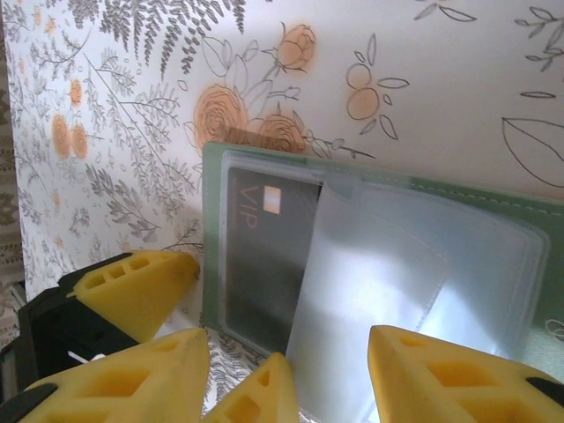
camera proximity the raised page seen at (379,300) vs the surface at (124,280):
The raised page seen at (379,300)
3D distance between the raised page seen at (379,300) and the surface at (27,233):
46 cm
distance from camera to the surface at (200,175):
19 cm
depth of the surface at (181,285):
20 cm
